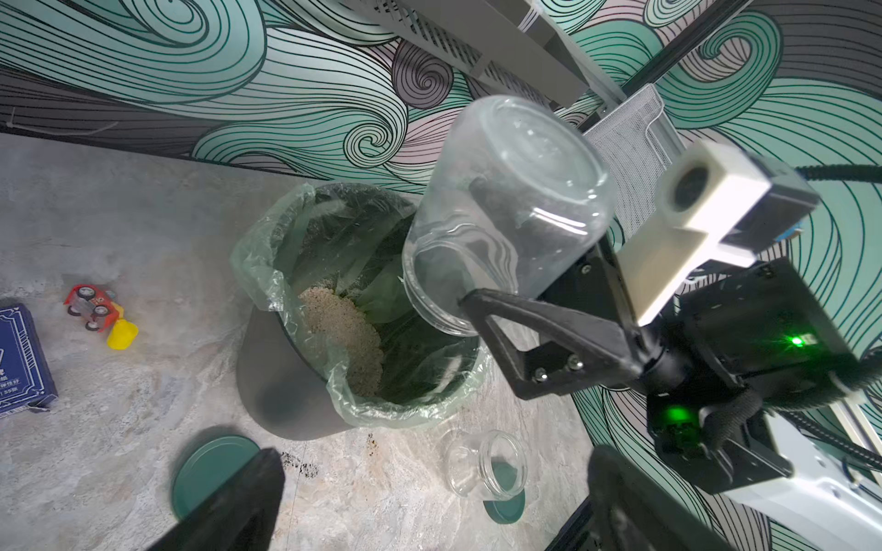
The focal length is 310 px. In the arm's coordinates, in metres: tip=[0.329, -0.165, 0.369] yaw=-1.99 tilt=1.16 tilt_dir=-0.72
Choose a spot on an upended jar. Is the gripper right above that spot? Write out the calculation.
Upended jar: at (506, 210)
Going straight down, the gripper lands at: (256, 493)
Gap right in the image: about 0.013 m
Gap up in the image: about 0.080 m
Image right, in the arm's axes = (cos(yaw), sin(yaw)) = (cos(-1.99), sin(-1.99)) = (-0.407, -0.913)
Image up, in the arm's axes = (-sin(yaw), cos(yaw)) = (0.913, -0.407)
Move = gap right * image right + gap up * image up = 0.013 * (-0.407, -0.913) + 0.080 * (0.913, -0.407) = (0.068, -0.044) m
Target = tip + move = (0.329, -0.165) + (0.068, -0.044) = (0.397, -0.209) m
Distance to move = sqrt(0.068^2 + (-0.044)^2) = 0.081 m
Lined up (within 0.02 m)? 0.081 >= 0.02, so no
